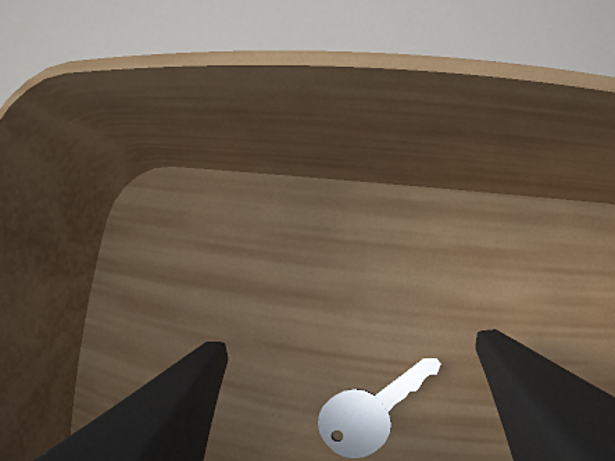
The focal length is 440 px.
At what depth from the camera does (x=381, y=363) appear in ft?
0.46

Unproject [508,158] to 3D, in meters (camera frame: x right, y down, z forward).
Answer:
(0.058, -0.020, 0.118)

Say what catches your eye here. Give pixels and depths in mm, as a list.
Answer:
- key (368, 413): 134 mm
- bin (367, 281): 148 mm

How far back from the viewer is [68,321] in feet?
0.52

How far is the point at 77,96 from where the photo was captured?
4.81 inches

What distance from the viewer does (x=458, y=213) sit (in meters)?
0.15

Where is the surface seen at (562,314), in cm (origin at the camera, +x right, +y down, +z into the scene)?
(8.5, 3.0, 13.1)

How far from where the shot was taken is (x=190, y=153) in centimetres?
15.8

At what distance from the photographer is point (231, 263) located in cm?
16.0

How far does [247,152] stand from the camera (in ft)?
0.48

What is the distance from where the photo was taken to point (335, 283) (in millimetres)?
151
